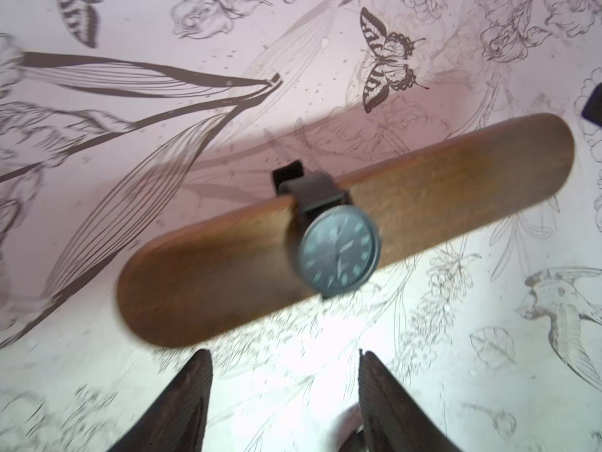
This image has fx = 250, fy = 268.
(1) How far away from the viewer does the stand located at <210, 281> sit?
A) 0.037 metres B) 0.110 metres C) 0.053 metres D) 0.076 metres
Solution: B) 0.110 metres
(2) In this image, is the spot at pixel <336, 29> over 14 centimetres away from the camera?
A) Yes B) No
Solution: A) Yes
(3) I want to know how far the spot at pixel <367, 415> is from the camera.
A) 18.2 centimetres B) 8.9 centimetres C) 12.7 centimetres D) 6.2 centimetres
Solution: B) 8.9 centimetres
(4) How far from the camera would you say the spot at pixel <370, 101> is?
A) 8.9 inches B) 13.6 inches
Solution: A) 8.9 inches
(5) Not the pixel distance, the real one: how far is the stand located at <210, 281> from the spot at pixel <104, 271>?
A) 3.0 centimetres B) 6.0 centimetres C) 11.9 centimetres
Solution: C) 11.9 centimetres
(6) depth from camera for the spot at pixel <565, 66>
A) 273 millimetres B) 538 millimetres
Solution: A) 273 millimetres
